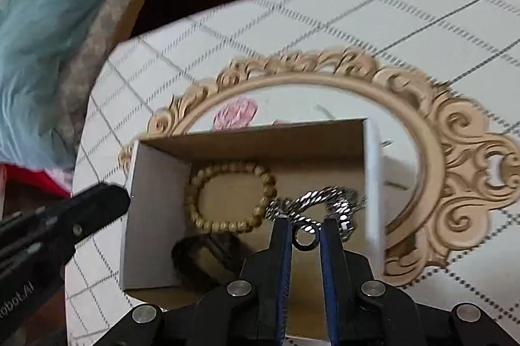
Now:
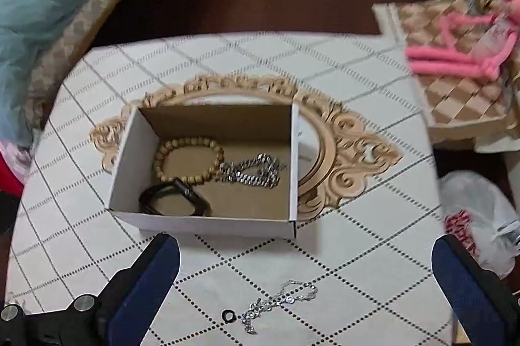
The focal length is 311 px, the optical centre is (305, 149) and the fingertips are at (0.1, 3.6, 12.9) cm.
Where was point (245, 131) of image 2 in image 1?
[302, 149]
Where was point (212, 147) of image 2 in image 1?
[258, 175]
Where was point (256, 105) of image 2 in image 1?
[302, 124]
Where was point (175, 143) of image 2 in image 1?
[209, 172]
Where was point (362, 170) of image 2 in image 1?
[485, 202]
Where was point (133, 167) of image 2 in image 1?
[151, 223]
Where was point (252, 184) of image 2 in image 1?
[317, 233]
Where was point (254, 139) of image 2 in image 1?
[317, 159]
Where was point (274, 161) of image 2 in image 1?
[347, 195]
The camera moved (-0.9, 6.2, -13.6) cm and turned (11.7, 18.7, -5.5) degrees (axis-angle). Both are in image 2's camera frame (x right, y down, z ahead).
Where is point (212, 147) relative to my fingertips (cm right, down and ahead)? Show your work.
In image 1: (258, 175)
Lens distortion: small
Corrected for the turn = (258, 175) rotated by (-11.7, -18.7, 5.5) degrees = (134, 238)
Disparity in y = 238 - 147 = 91 px
Pixels from centre = 238 - 149 = 89 px
Depth = (focal length * move down - pixels from centre * move ahead) / disparity = (311 * 6.2 - 89 * (-13.6)) / 91 = (1928.2 - (-1210.4)) / 91 = 3138.6 / 91 = 34.5 cm
Right of the camera: about -10.6 cm
Down from the camera: about -0.2 cm
From the fingertips = (right, down, depth) - fingertips = (-10.6, -0.2, 34.5) - (0.1, 3.6, 12.9) = (-10.7, -3.8, 21.6) cm
Between the fingers? no
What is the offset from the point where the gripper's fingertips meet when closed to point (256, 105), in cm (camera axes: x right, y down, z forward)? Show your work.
In image 1: (302, 124)
Lens distortion: small
Corrected for the turn = (302, 124) rotated by (-11.7, -18.7, 5.5) degrees = (195, 183)
Disparity in y = 183 - 105 = 78 px
Pixels from centre = 183 - 149 = 34 px
Depth = (focal length * move down - pixels from centre * move ahead) / disparity = (311 * 6.2 - 34 * (-13.6)) / 78 = (1928.2 - (-462.4)) / 78 = 2390.6 / 78 = 30.6 cm
Right of the camera = (x - centre x) * depth / focal length = (256 - 305) * 30.6 / 311 = -4.8 cm
Down from the camera = (y - centre y) * depth / focal length = (105 - 149) * 30.6 / 311 = -4.3 cm
From the fingertips = (right, down, depth) - fingertips = (-4.8, -4.3, 30.6) - (0.1, 3.6, 12.9) = (-4.9, -7.9, 17.7) cm
Between the fingers? no
